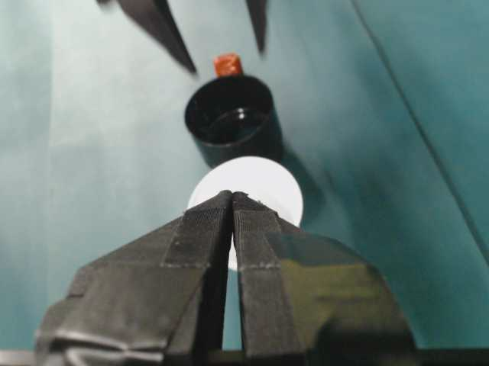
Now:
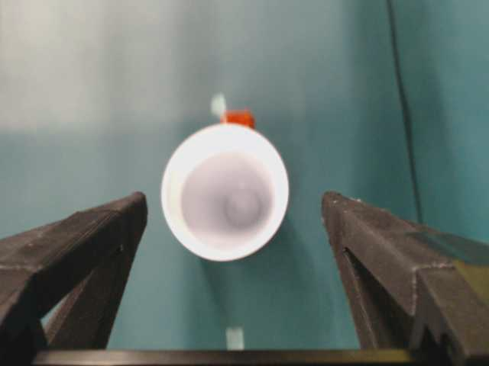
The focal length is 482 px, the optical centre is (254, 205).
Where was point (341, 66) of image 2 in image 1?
[313, 27]
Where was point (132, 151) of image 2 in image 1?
[156, 128]
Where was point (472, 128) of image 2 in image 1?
[440, 35]
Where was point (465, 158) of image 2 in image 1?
[441, 57]
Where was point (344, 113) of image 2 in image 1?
[323, 55]
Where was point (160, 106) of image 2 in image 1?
[173, 92]
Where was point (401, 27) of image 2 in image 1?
out of view
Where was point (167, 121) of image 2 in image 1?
[181, 101]
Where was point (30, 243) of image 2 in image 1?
on the gripper
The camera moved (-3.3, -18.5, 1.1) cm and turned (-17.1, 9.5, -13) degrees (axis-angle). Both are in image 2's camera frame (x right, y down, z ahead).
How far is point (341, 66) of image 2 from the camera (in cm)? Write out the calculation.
In image 1: (313, 27)
Lens distortion: small
With the camera's turn undone = (313, 27) rotated by (17.1, -9.5, 13) degrees = (299, -145)
Shift in y = -145 - 66 = -211 px
Pixels from centre = -145 - 205 = -350 px
Depth = (focal length × move down - pixels from centre × move ahead) / shift = (482 × (-18.5) - (-350) × 1.1) / (-211) = (-8917 - (-385)) / (-211) = -8532 / (-211) = 40.4 cm
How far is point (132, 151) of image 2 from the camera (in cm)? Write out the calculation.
In image 1: (156, 128)
Lens distortion: small
With the camera's turn undone = (156, 128) rotated by (17.1, -9.5, 13) degrees = (95, -74)
Shift in y = -74 - 151 = -225 px
Pixels from centre = -74 - 205 = -279 px
Depth = (focal length × move down - pixels from centre × move ahead) / shift = (482 × (-18.5) - (-279) × 1.1) / (-225) = (-8917 - (-306.9)) / (-225) = -8610.1 / (-225) = 38.3 cm
